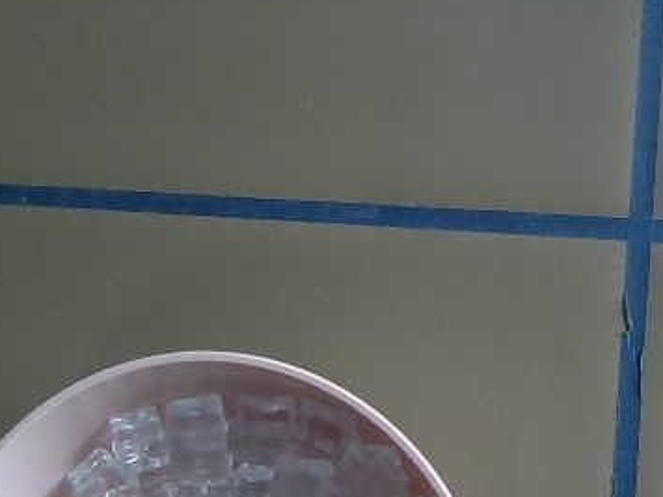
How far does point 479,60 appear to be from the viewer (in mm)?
389

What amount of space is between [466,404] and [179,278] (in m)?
0.15

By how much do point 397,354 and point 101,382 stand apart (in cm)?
13.0

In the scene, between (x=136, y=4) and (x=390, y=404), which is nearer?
(x=390, y=404)

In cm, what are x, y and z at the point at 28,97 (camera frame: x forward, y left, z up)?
(44.3, 14.6, 7.3)

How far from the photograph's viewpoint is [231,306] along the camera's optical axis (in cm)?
40.5

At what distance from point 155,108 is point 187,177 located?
3.8 cm

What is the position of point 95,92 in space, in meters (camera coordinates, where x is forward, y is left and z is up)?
(0.434, 0.112, 0.075)

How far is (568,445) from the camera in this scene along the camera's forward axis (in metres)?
0.36

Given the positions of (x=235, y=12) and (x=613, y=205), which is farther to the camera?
(x=235, y=12)

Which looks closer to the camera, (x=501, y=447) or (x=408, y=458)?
(x=408, y=458)

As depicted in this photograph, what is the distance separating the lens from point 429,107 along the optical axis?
0.39m

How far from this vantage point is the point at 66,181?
17.03 inches

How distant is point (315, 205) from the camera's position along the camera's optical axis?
1.315 ft

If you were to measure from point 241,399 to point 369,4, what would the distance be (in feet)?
0.62

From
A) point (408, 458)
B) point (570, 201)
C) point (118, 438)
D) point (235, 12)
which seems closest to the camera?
point (408, 458)

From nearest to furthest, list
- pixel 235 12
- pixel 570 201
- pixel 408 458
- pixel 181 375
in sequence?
1. pixel 408 458
2. pixel 181 375
3. pixel 570 201
4. pixel 235 12

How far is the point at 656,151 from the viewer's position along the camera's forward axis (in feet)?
1.20

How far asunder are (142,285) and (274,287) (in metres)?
0.06

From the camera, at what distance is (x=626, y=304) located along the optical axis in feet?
1.19

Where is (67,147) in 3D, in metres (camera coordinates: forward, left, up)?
(0.434, 0.126, 0.048)

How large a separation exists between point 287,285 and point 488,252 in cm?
9.3

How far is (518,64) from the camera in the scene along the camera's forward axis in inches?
15.15
